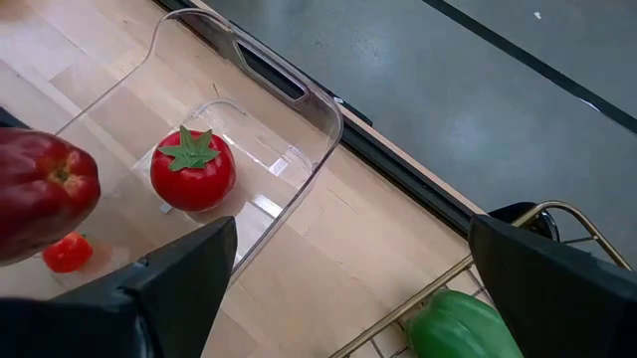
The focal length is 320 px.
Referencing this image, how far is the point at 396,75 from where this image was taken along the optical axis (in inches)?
56.34

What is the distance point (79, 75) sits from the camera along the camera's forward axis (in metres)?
0.349

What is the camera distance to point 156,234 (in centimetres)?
30.1

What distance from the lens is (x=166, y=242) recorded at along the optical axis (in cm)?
29.9

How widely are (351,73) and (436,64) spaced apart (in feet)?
1.290

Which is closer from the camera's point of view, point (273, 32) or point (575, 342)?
point (575, 342)

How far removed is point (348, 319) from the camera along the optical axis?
28.8 centimetres

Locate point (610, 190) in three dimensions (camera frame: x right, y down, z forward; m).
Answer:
(1.192, 0.050, 1.306)

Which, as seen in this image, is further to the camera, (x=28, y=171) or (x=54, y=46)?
(x=54, y=46)

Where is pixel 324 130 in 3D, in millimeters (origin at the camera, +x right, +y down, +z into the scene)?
(8, -50, 344)

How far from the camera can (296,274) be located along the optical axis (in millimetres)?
298

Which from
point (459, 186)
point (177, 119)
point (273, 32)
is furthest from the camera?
point (273, 32)

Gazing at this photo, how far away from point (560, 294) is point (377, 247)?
24.4 cm

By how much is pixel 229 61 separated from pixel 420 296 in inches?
12.21

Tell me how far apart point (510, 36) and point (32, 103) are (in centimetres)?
181.4

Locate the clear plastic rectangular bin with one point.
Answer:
(299, 129)

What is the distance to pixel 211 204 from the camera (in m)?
0.273

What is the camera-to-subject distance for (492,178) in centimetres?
130.1
